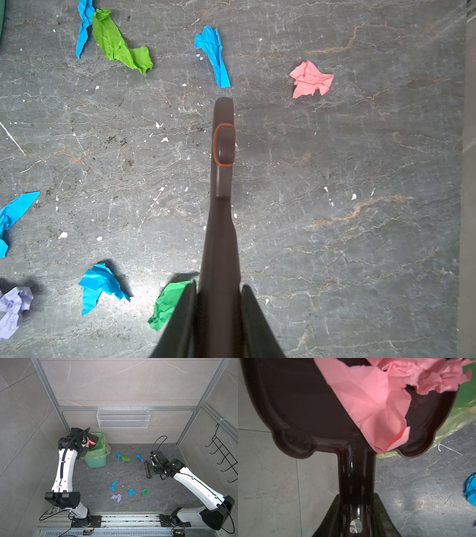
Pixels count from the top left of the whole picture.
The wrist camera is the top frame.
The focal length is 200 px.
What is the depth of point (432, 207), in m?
0.325
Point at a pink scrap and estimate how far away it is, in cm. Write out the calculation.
Position in the image: (310, 79)
Edges: (295, 80), (333, 75)
Apparent size = sqrt((333 - 295)^2 + (80 - 75)^2) = 38 px
Physical size: about 6.6 cm
Distance from the camera = focal length * physical size / apparent size = 200 * 6.6 / 38 = 34.7 cm
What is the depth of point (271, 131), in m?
0.325
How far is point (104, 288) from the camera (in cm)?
26.8
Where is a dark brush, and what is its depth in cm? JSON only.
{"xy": [221, 186], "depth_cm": 14.9}
